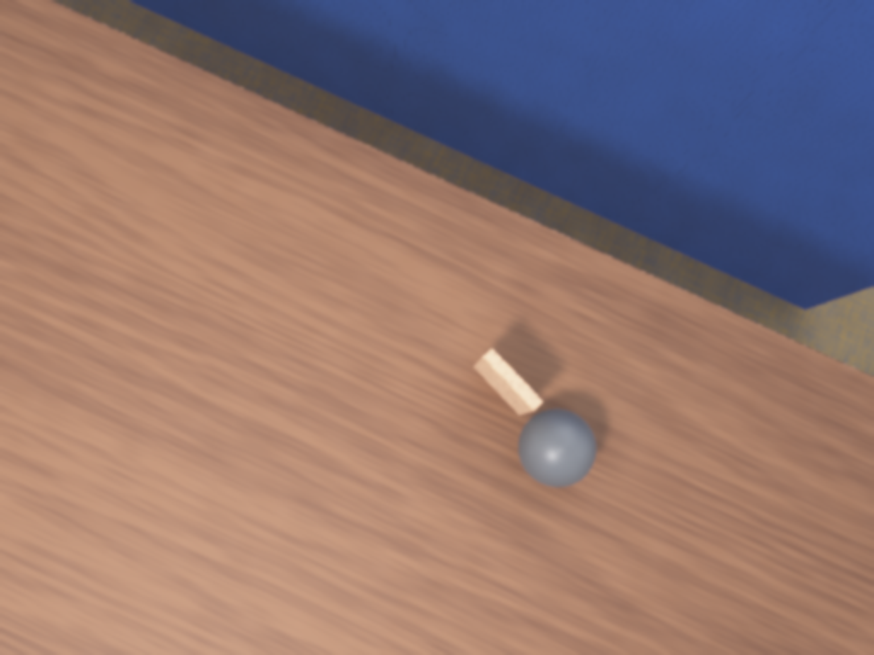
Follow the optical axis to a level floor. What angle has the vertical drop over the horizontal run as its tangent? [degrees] 80 deg
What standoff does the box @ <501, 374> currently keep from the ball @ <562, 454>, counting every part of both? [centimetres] 0.7 cm
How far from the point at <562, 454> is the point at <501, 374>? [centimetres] 8.3 cm
